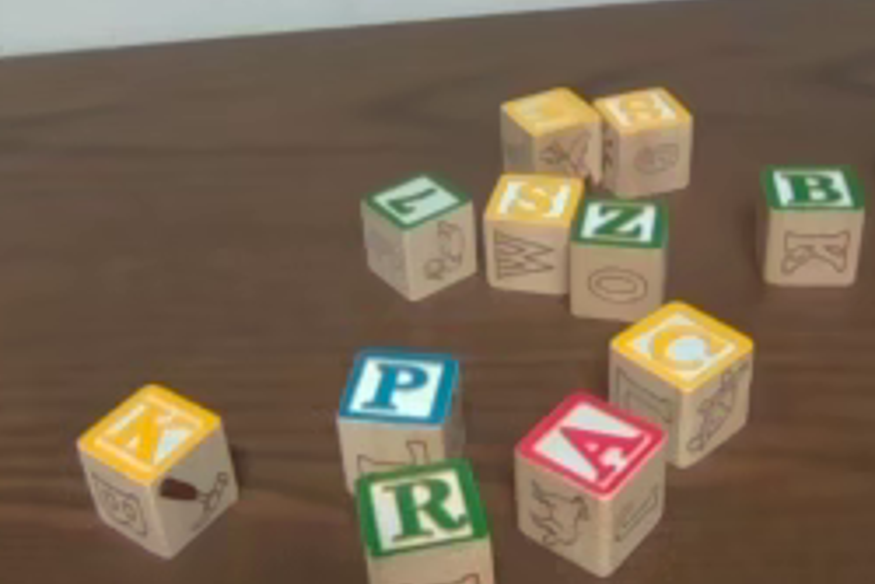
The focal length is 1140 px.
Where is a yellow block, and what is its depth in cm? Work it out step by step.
Location: (155, 428)
Opposite edges: (109, 465), (187, 401)
Span in pixels = sqrt((187 - 109)**2 + (465 - 401)**2) = 101 px
Actual span ~ 2.8 cm
Distance from the camera = focal length * actual span / span in pixels = 1140 * 2.8 / 101 = 31.6 cm
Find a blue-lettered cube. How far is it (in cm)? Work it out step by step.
Location: (404, 382)
Opposite edges: (336, 420), (459, 413)
Span in pixels = sqrt((459 - 336)**2 + (420 - 413)**2) = 123 px
Actual span ~ 3.3 cm
Distance from the camera = focal length * actual span / span in pixels = 1140 * 3.3 / 123 = 30.6 cm
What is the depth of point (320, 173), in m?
0.487
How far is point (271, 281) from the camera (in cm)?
42.1
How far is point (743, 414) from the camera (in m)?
0.327
